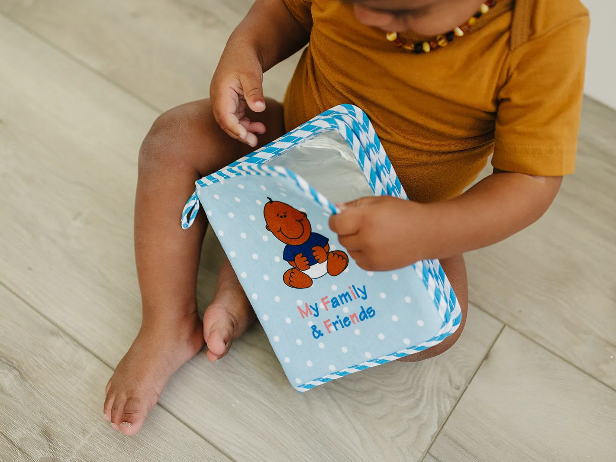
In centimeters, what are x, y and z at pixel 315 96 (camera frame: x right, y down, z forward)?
(1, -14, 60)

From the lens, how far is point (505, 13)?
47 cm

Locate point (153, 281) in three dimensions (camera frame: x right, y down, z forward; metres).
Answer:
(-0.17, 0.06, 0.62)

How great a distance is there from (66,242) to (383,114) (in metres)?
0.43

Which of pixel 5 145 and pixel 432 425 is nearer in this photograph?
pixel 432 425

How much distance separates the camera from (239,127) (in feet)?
1.90

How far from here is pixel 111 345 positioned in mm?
664

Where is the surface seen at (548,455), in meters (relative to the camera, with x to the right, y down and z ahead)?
(0.26, 0.25, 0.63)

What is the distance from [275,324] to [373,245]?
0.59 feet

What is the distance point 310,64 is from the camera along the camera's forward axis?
0.62 metres

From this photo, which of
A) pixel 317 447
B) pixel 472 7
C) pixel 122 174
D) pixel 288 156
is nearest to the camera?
pixel 472 7

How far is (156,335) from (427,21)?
416 mm

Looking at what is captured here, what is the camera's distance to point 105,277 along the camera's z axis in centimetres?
70

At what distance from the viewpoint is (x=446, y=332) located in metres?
0.52

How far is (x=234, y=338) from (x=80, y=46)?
537 mm

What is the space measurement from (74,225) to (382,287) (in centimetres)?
43

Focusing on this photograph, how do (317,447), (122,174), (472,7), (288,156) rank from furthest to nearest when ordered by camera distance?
(122,174), (317,447), (288,156), (472,7)

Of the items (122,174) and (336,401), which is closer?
(336,401)

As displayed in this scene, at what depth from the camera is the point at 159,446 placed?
2.02 feet

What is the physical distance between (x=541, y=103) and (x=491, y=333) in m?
0.33

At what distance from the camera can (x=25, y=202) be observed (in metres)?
0.74

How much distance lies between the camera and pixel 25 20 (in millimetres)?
891
